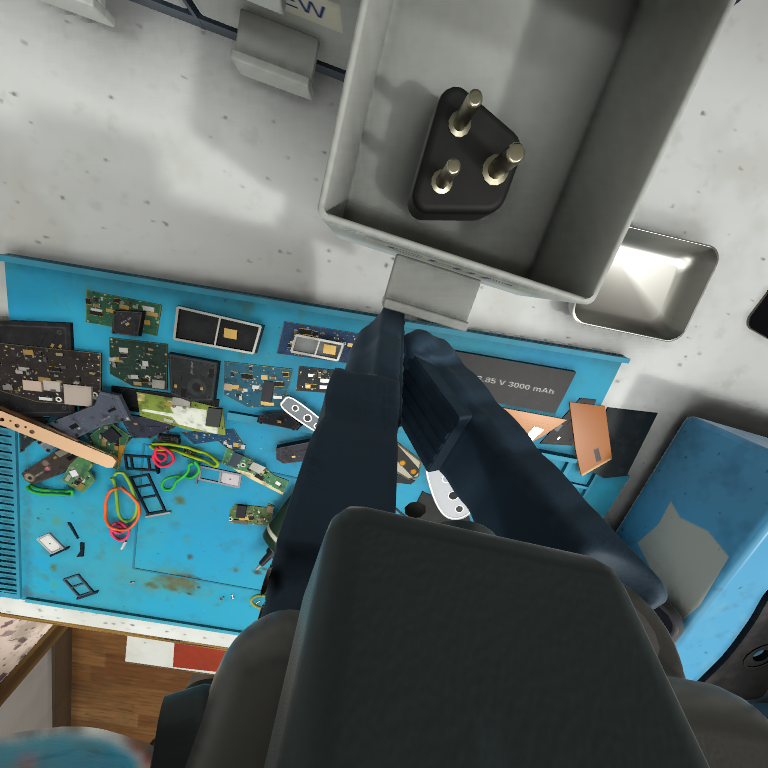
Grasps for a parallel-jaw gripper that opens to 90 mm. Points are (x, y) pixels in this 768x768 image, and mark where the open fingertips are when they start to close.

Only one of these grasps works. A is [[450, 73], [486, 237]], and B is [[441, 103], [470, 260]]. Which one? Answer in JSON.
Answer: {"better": "A", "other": "blocked"}

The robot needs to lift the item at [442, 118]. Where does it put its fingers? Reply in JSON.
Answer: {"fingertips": [[409, 117], [516, 202]]}

